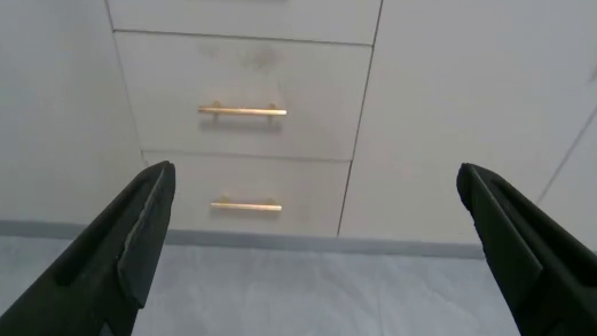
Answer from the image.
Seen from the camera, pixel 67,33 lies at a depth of 57.4 centimetres.
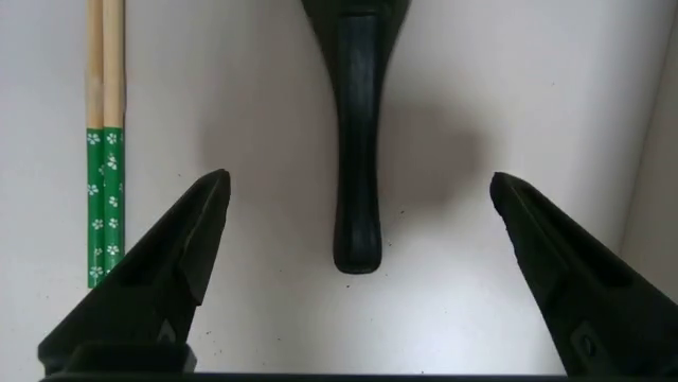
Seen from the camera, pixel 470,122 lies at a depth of 16.6 centimetres.
